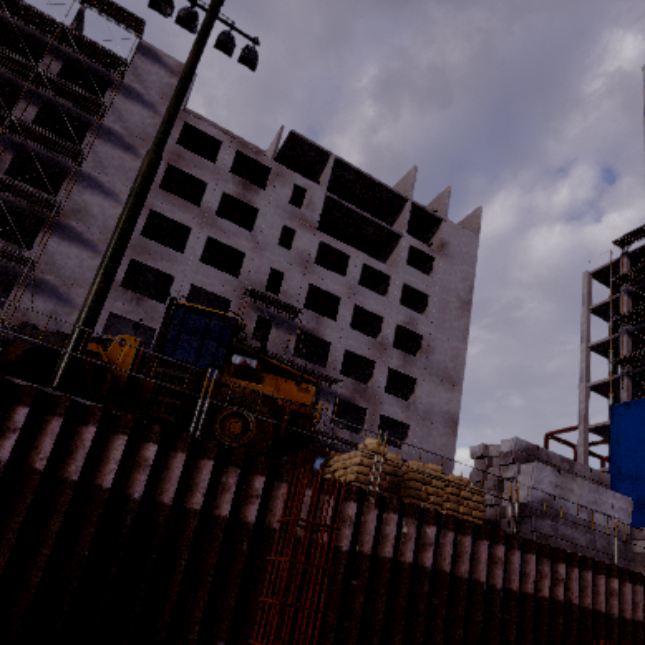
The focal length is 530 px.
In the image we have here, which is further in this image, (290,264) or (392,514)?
(290,264)

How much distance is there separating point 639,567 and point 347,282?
1225 inches

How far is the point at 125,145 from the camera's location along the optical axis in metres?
38.4

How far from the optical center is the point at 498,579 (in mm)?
11009

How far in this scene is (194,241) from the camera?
3808cm

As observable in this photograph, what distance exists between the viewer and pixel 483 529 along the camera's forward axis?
11348 millimetres

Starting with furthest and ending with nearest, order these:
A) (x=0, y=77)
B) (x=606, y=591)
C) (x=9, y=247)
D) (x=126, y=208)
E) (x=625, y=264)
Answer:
1. (x=625, y=264)
2. (x=0, y=77)
3. (x=9, y=247)
4. (x=606, y=591)
5. (x=126, y=208)

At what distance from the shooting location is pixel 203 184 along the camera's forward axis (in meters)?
41.3

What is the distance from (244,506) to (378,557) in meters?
3.01

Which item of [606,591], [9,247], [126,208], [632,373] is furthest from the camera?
[632,373]

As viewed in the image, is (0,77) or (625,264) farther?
(625,264)

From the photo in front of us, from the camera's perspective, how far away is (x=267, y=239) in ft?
134

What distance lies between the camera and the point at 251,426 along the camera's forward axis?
472 inches

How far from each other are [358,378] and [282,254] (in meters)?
11.8

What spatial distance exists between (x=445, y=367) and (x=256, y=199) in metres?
20.1

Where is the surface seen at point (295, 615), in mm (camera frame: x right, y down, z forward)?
(-474, 5336, 8966)

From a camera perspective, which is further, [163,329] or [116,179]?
[116,179]

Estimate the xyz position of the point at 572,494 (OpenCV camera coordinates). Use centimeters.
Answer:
(697, 480, 1390)

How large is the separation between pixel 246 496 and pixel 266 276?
102 feet

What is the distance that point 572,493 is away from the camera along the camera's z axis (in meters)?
13.9

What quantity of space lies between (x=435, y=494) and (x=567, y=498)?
437 centimetres

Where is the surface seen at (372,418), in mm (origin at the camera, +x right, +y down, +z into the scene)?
(3831, 7414, 39267)

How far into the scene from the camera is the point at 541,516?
1314 cm
